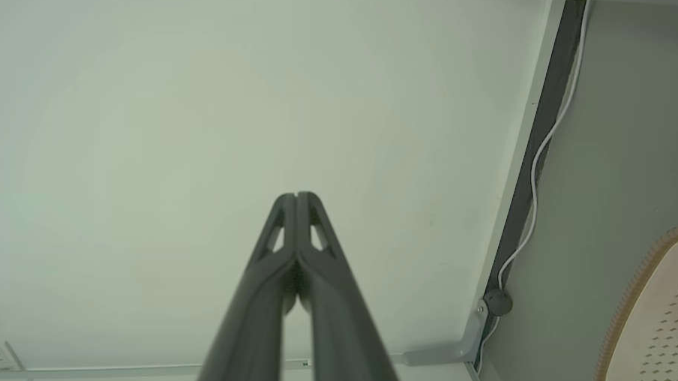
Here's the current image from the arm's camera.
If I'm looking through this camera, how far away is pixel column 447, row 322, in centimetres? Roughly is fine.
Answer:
89 cm
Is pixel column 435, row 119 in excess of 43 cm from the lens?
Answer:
yep
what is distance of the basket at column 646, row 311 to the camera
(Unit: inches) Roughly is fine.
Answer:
15 in
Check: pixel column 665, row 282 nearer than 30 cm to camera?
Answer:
nope
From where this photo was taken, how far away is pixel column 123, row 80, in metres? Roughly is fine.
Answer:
0.52 m
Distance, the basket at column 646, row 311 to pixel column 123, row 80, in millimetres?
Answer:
690 mm
